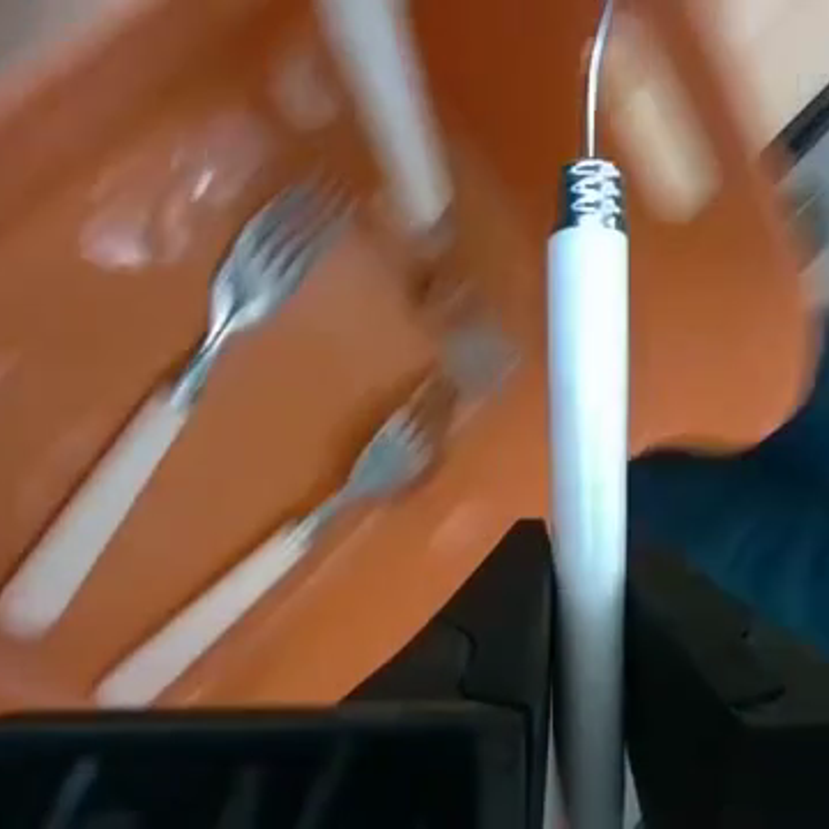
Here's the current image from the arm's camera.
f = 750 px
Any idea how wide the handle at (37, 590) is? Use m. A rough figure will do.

Probably around 0.02 m.

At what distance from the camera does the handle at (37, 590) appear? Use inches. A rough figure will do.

Depth: 10 in.

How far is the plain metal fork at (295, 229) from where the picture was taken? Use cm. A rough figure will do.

Maybe 26 cm.

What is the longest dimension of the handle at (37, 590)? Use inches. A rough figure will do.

Roughly 4 in at its longest.

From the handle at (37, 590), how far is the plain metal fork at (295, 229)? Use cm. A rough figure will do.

Around 15 cm.

